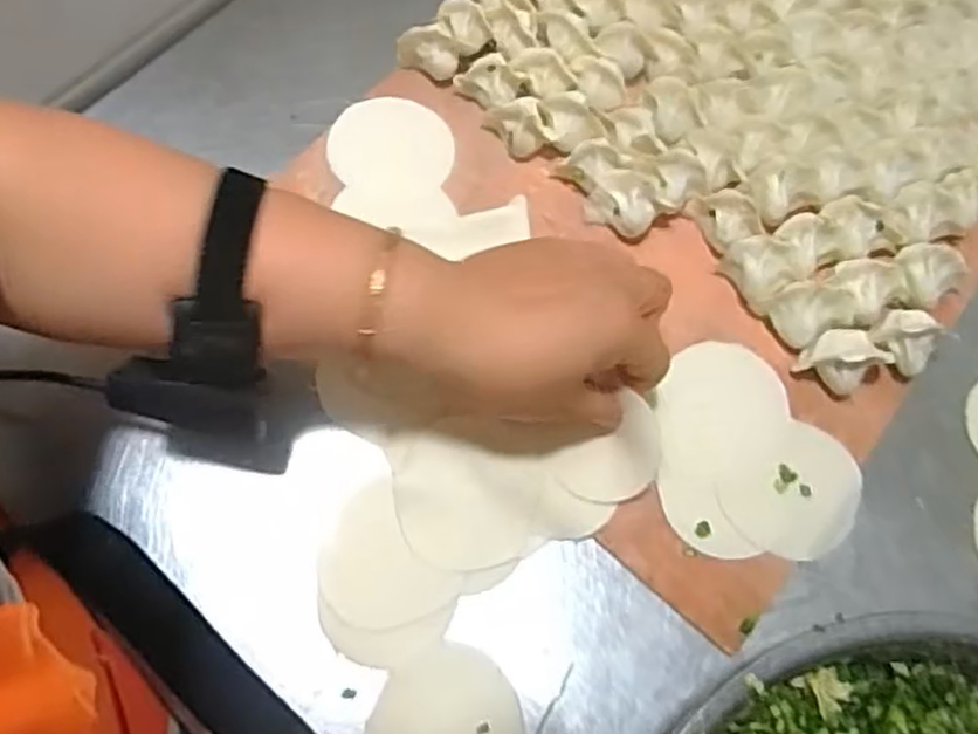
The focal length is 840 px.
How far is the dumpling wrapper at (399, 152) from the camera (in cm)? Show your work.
Edge pixels: (325, 147), (455, 146)
Real size ≈ 8.1 cm
Size in the image = sqrt((455 - 325)^2 + (147 - 146)^2) = 130 px
Distance = focal length * real size / size in the image = 840 * 8.1 / 130 = 52.3 cm
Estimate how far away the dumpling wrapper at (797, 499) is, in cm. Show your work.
Edge pixels: (747, 540), (850, 453)
Real size ≈ 7.2 cm
Size in the image = sqrt((850 - 747)^2 + (540 - 453)^2) = 135 px
Distance = focal length * real size / size in the image = 840 * 7.2 / 135 = 44.8 cm
